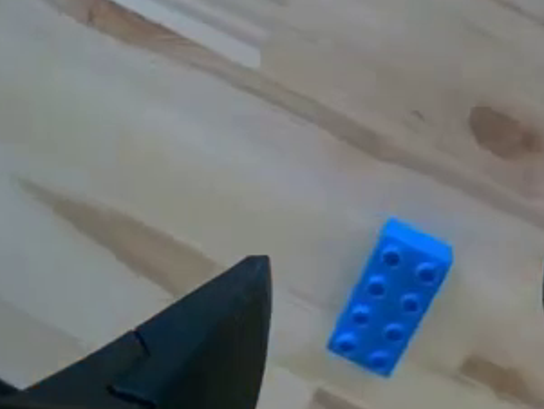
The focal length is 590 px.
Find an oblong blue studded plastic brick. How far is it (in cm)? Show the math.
Position in the image: (409, 263)
Edges: (360, 364), (423, 234)
Span in pixels = sqrt((423 - 360)**2 + (364 - 234)**2) = 144 px
Real span ~ 6.6 cm
Distance from the camera = focal length * real span / span in pixels = 590 * 6.6 / 144 = 27.0 cm
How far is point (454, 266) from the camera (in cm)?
26.6
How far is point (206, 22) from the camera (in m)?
0.26
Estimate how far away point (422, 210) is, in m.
0.26
